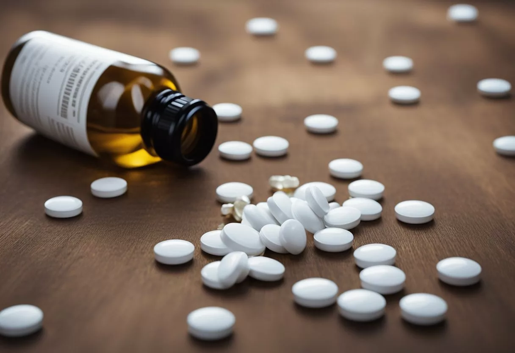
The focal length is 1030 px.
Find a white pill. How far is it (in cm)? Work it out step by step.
Position in the image: (422, 309)
Opposite edges: (399, 305), (446, 310)
Size in pixels = sqrt((446 - 399)^2 + (310 - 305)^2) = 47 px
Actual size ≈ 1.1 cm
Depth = focal length * actual size / size in pixels = 1030 * 1.1 / 47 = 24.1 cm
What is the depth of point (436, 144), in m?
0.335
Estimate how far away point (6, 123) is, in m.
0.350
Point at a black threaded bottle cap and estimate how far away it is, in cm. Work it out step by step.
Position in the image: (178, 127)
Opposite edges: (145, 105), (211, 148)
Size in pixels = sqrt((211 - 145)^2 + (148 - 105)^2) = 79 px
Actual size ≈ 2.3 cm
Depth = focal length * actual size / size in pixels = 1030 * 2.3 / 79 = 30.0 cm
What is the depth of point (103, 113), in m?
0.297
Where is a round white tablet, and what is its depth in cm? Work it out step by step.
Position in the image: (361, 305)
Opposite edges: (338, 304), (385, 306)
Size in pixels = sqrt((385 - 338)^2 + (306 - 304)^2) = 47 px
Actual size ≈ 1.1 cm
Depth = focal length * actual size / size in pixels = 1030 * 1.1 / 47 = 24.1 cm
